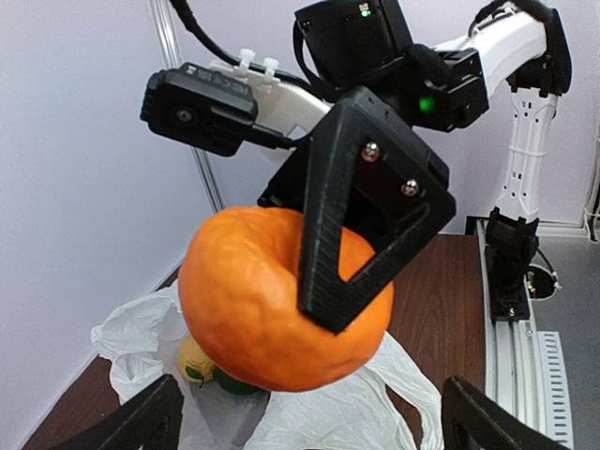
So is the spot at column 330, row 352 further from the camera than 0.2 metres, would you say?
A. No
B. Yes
A.
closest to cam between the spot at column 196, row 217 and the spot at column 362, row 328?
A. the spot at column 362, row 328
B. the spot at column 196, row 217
A.
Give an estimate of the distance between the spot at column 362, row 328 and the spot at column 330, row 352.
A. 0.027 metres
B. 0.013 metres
B.
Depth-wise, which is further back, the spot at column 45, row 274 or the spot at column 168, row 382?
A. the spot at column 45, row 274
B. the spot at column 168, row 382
A.
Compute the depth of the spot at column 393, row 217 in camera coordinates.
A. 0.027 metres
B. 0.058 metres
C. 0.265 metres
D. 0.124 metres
D.
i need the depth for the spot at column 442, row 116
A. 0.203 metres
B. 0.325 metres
A.
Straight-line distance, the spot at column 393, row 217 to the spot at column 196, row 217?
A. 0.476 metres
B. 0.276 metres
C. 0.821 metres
C.
